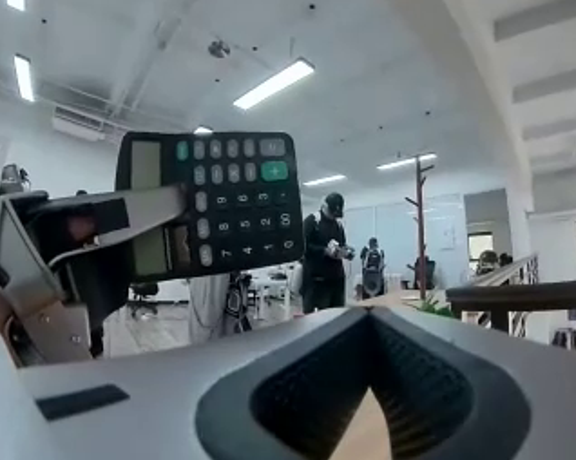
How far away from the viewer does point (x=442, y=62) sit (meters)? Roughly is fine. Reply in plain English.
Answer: The picture puts point (x=442, y=62) at a depth of 1.1m.
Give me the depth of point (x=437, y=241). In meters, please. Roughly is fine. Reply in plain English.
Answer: In this image, the depth of point (x=437, y=241) is roughly 5.5m.
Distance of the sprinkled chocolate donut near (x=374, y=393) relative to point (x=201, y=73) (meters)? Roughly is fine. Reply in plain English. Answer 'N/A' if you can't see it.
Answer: N/A
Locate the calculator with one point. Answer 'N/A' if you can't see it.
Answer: (x=218, y=200)
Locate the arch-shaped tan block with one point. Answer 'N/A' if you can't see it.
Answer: N/A
